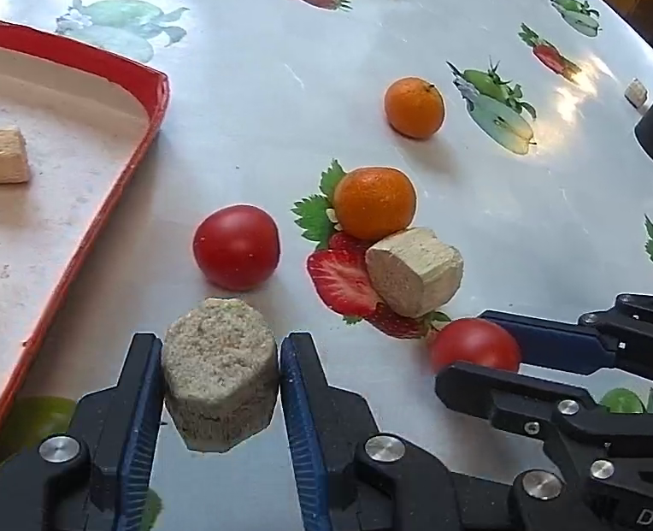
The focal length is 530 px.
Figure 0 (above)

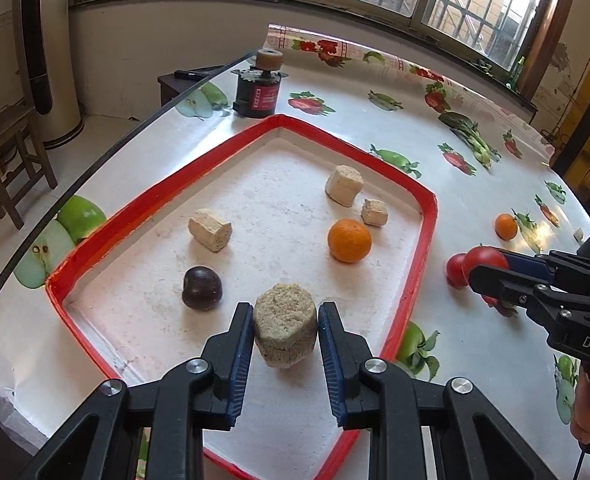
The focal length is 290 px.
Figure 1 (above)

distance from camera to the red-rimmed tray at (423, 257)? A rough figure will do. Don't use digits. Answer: Twenty-two centimetres.
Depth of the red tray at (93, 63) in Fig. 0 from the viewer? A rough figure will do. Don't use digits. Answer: Twenty-one centimetres.
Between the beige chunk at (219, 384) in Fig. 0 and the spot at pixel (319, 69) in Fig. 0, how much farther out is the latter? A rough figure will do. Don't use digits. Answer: Twenty centimetres.
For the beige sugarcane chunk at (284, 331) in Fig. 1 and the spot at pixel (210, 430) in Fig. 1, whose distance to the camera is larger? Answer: The spot at pixel (210, 430) in Fig. 1.
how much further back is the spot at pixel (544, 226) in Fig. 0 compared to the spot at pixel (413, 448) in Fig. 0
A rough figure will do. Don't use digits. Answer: Twenty-one centimetres.
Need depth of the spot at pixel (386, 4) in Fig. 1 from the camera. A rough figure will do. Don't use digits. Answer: One hundred six centimetres.
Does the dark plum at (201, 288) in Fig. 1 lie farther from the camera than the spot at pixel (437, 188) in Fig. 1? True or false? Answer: False.
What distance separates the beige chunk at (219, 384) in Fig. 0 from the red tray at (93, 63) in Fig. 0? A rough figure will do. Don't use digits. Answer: Eighteen centimetres.
